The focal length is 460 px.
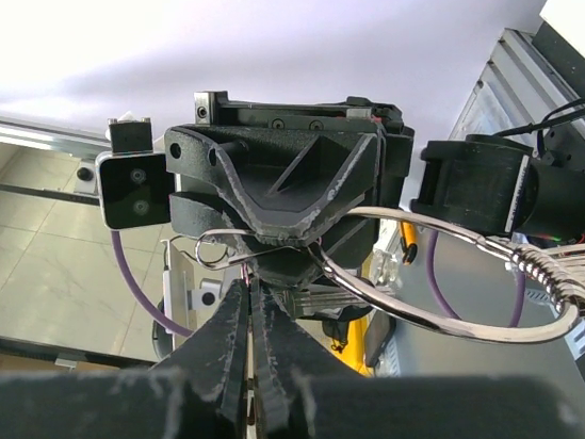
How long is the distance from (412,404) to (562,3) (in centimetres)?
60.3

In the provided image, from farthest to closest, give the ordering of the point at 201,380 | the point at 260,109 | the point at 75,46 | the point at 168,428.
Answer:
the point at 75,46 > the point at 260,109 > the point at 201,380 > the point at 168,428

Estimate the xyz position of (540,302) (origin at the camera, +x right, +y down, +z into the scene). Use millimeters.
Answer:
(235, 79, 453)

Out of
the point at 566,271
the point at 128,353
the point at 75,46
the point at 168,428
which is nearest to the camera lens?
the point at 168,428

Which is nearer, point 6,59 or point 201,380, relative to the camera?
point 201,380

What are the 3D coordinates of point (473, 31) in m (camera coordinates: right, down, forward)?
(0.235, -0.246, 0.622)

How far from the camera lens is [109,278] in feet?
9.091

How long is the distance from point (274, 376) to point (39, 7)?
2.348ft

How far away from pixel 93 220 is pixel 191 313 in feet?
8.556

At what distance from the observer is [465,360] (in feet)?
1.853

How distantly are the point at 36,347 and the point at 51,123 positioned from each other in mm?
2182

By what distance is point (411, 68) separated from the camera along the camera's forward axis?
0.662 m

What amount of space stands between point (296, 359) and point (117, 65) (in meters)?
0.691

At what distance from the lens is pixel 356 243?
7.29 inches

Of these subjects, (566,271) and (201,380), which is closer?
(201,380)

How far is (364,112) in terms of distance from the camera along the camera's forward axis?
196mm

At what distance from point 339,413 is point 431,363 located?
2.198ft

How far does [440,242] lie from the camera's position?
68.9 cm

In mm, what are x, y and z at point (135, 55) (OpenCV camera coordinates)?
(-229, -238, 657)

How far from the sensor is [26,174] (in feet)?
10.658

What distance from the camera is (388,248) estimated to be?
34.76 inches

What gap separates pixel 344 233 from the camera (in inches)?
6.82

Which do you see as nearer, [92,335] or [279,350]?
[279,350]
